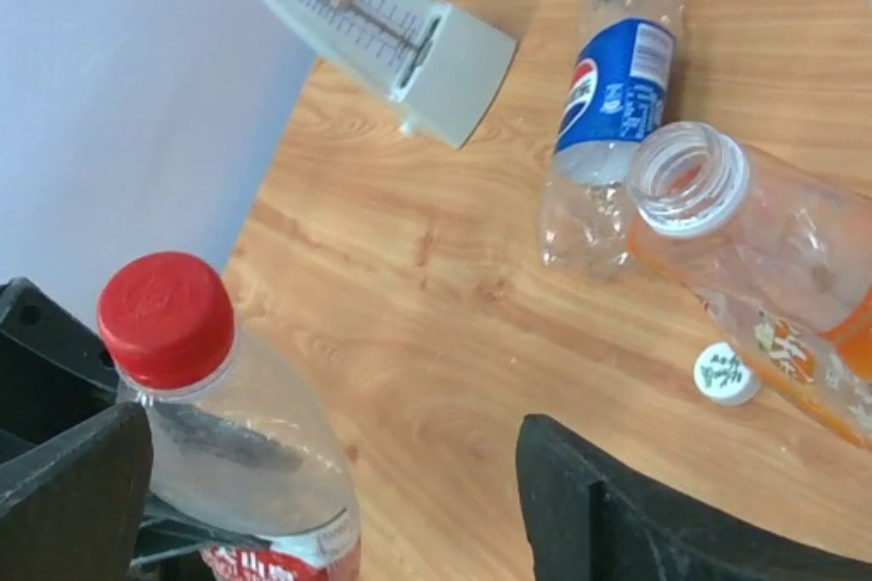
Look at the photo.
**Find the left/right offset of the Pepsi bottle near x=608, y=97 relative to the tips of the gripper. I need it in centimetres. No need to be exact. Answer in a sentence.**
With respect to the gripper tips, the lateral displacement of the Pepsi bottle near x=608, y=97 is 14 cm to the right.

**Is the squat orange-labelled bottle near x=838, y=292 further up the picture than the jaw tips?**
Yes.

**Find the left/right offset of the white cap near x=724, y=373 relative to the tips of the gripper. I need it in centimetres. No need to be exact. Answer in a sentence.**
With respect to the gripper tips, the lateral displacement of the white cap near x=724, y=373 is 18 cm to the right.

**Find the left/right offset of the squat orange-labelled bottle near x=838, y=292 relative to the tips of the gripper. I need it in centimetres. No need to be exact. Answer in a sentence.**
With respect to the gripper tips, the lateral displacement of the squat orange-labelled bottle near x=838, y=292 is 14 cm to the right.

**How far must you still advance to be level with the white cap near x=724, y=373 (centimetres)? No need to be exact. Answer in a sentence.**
The approach depth from the fingertips to the white cap near x=724, y=373 is about 13 cm.

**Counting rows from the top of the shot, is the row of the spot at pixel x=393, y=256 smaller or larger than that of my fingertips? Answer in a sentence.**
The row number is smaller for the spot at pixel x=393, y=256.

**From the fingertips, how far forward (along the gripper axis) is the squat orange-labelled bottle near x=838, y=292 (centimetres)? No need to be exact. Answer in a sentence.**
The squat orange-labelled bottle near x=838, y=292 lies ahead of the gripper tips, along the gripper axis, by 5 cm.

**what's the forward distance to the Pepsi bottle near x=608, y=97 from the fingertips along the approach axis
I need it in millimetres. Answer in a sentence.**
The gripper's remaining advance to be level with the Pepsi bottle near x=608, y=97 is 280 mm.

